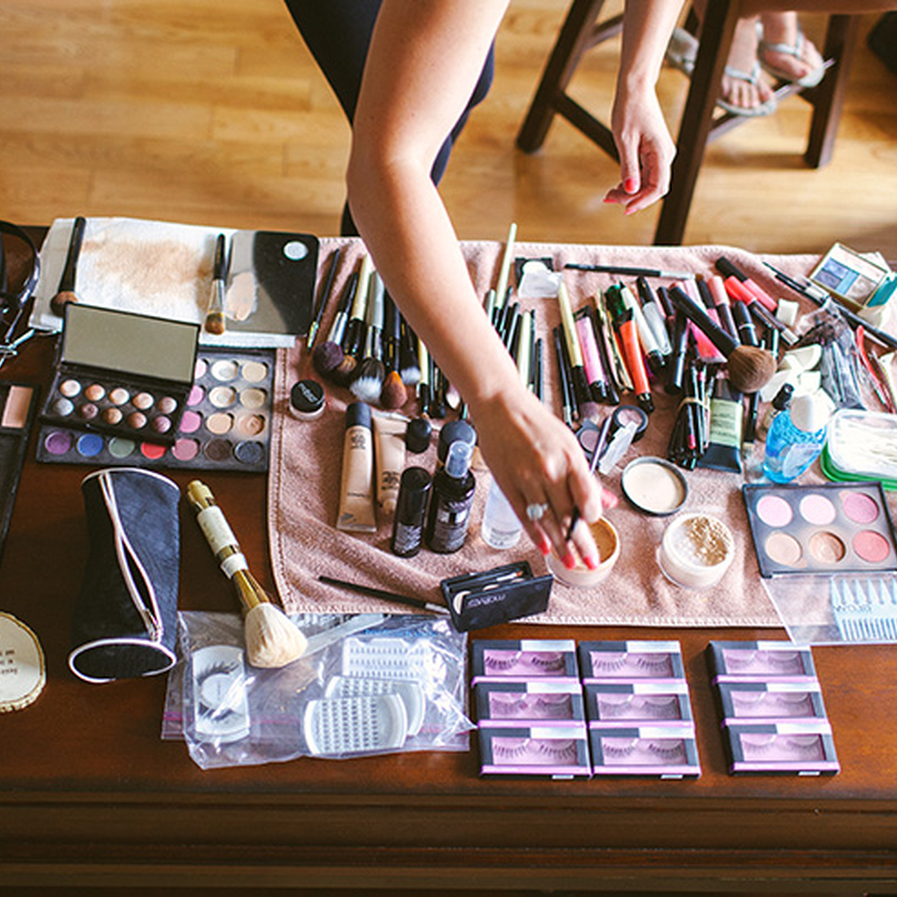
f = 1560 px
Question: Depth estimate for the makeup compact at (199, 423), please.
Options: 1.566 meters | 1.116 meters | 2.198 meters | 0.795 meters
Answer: 1.566 meters

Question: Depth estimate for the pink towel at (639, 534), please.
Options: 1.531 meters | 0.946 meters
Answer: 1.531 meters

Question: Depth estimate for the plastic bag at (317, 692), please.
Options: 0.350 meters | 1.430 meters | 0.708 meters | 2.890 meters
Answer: 1.430 meters

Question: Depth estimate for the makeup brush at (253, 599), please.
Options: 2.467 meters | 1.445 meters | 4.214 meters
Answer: 1.445 meters

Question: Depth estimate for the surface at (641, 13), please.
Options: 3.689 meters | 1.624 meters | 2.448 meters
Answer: 1.624 meters

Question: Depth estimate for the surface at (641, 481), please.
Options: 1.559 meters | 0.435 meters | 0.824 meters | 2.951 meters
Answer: 1.559 meters

